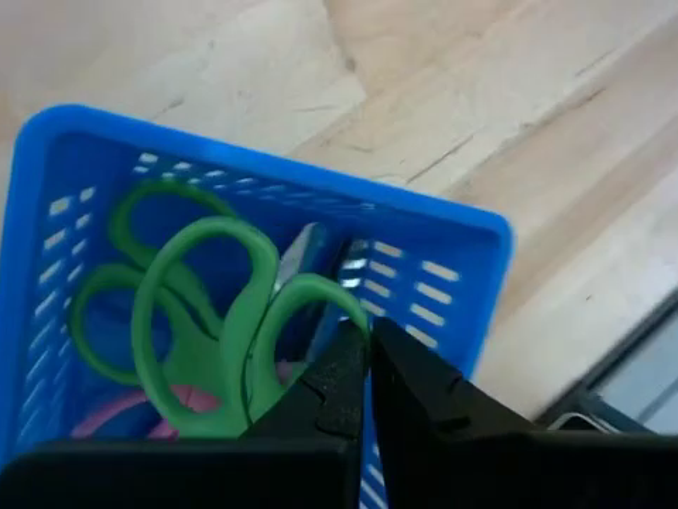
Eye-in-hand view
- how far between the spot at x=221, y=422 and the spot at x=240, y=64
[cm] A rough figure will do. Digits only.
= 10
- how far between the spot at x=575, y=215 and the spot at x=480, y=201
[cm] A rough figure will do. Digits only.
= 6
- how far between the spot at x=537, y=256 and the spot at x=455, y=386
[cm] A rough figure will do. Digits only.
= 16
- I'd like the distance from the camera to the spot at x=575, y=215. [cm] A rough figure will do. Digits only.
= 22
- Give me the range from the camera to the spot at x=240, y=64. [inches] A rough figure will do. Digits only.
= 5
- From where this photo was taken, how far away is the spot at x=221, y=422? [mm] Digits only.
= 110
